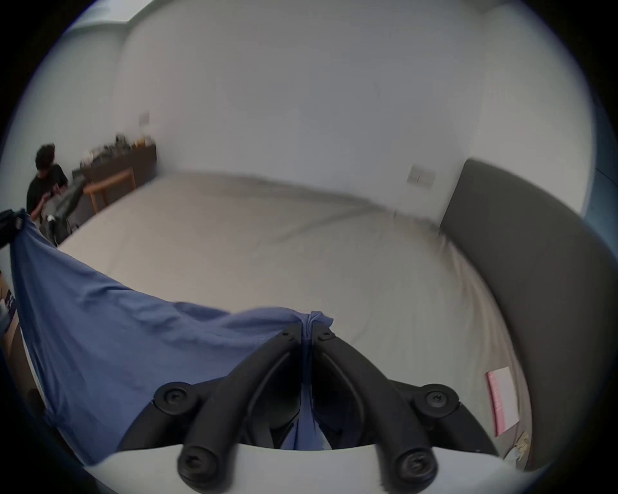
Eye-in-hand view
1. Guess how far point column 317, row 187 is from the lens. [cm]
Roughly 108.2 cm.
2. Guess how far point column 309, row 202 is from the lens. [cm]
Roughly 90.6 cm.
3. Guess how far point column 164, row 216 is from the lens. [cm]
Roughly 61.3 cm.
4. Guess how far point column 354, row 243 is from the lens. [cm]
Roughly 66.4 cm.
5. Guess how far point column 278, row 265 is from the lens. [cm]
Roughly 51.2 cm.
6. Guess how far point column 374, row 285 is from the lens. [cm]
Roughly 50.5 cm.
